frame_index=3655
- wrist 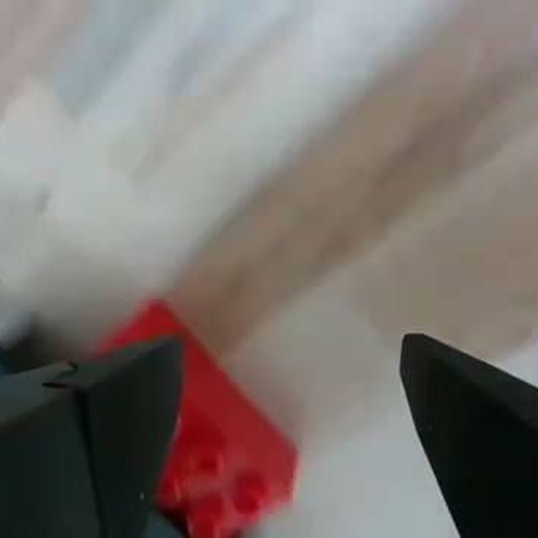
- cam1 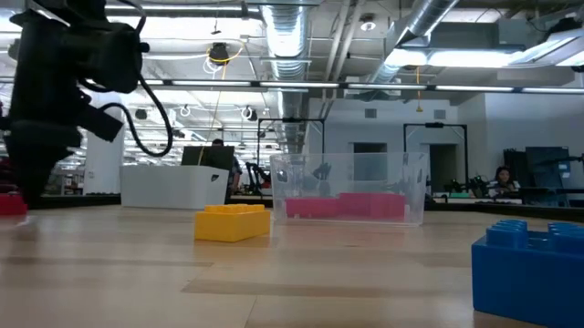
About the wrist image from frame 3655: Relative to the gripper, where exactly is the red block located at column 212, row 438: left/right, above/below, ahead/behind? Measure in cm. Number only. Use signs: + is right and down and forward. [-2.0, +2.9, +0.8]
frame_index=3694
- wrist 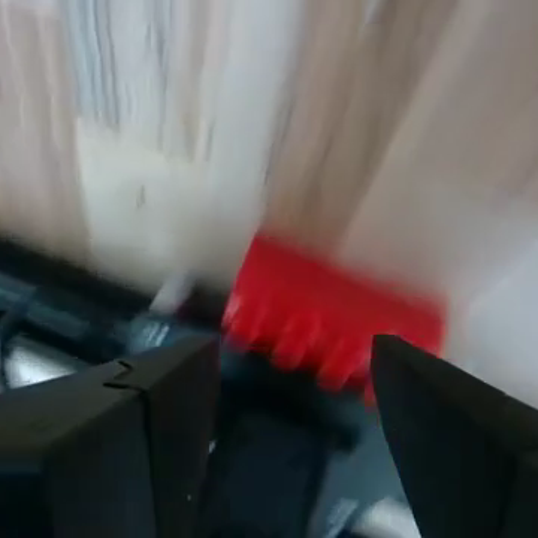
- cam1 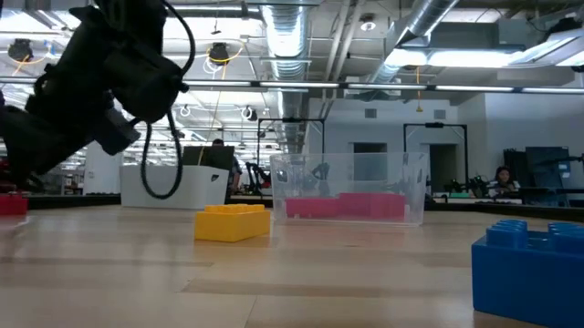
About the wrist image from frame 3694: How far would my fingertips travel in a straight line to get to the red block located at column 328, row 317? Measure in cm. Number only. 3.1
